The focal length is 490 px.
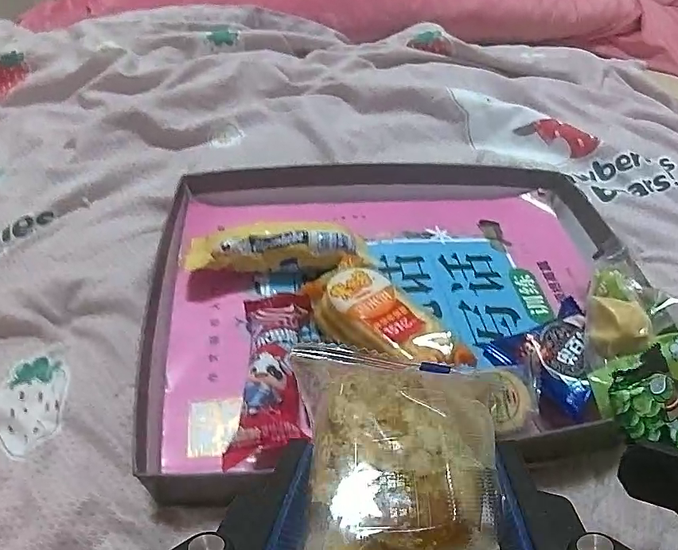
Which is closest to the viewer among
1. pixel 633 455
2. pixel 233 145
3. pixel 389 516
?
pixel 389 516

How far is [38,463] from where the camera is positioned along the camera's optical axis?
0.664ft

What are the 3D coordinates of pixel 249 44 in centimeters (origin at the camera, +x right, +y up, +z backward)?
(-11.5, 28.1, -54.5)

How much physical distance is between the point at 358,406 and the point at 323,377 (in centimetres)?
1.6

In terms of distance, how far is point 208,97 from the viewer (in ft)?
1.49

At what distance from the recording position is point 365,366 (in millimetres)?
119

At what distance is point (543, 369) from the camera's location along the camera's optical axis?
9.30 inches

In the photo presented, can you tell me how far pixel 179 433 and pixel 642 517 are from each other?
9.42 inches

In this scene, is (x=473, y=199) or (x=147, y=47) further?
(x=147, y=47)

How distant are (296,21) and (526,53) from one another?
313 mm

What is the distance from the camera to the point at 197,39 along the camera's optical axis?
52.7 centimetres

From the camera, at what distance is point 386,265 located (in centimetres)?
32.0

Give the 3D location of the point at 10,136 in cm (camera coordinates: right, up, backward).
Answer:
(-34.9, 15.3, -41.9)

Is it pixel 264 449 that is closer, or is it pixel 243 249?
pixel 264 449

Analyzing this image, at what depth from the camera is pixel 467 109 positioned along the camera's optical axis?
45.1 centimetres

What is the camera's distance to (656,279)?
0.33 metres

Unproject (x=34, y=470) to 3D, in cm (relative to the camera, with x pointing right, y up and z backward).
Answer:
(-15.8, -9.1, -19.9)

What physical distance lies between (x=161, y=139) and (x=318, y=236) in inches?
8.44

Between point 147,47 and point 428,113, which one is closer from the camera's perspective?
point 428,113

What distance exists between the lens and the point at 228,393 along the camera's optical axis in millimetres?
243

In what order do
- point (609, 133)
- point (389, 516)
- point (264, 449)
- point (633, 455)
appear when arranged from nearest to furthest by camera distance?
point (389, 516), point (633, 455), point (264, 449), point (609, 133)

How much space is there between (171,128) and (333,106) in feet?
0.51

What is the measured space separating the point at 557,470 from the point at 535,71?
0.52 m
